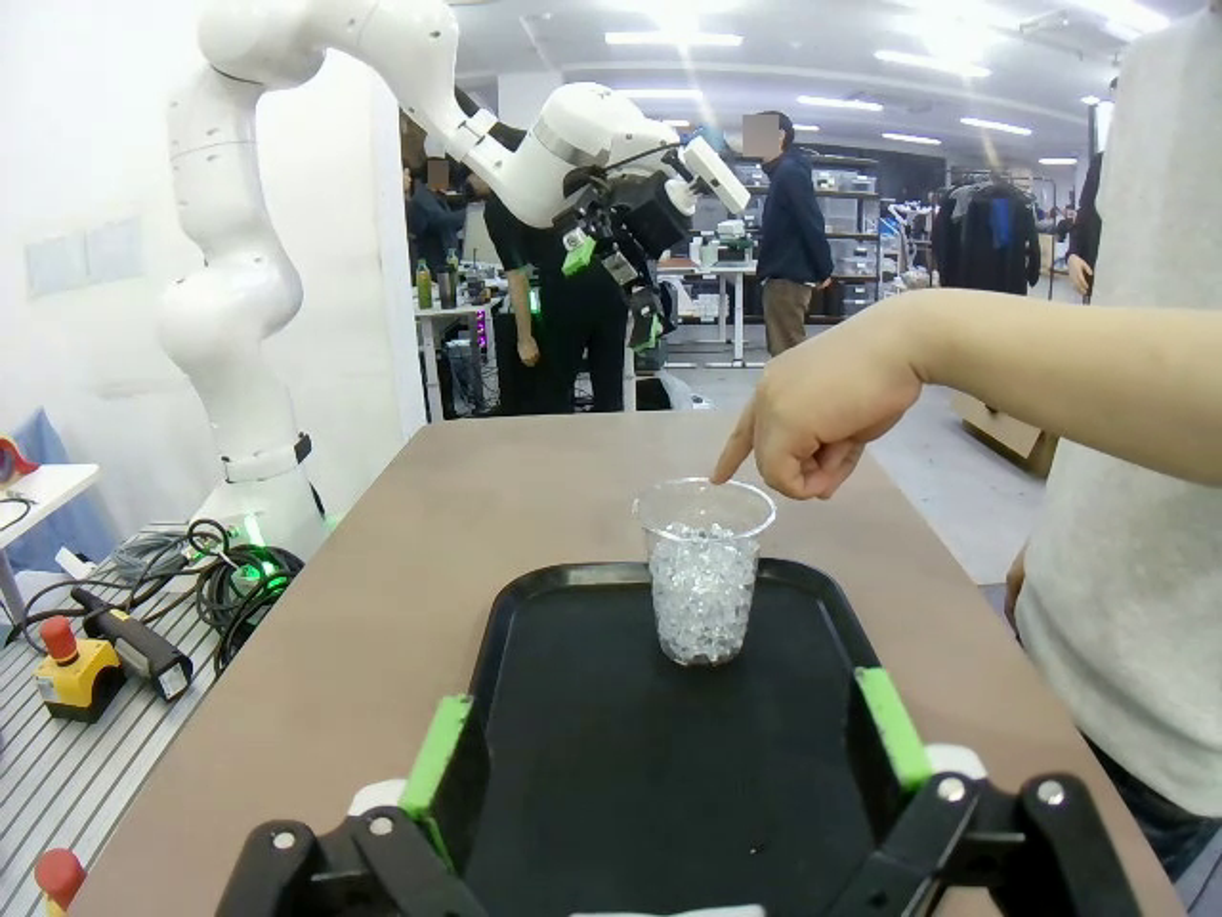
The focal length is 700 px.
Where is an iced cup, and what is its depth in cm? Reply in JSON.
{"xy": [690, 597], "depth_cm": 40.2}
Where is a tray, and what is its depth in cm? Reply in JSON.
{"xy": [659, 788], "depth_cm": 33.9}
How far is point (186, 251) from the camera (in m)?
1.75
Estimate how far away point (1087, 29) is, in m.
2.86
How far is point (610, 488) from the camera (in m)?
0.72
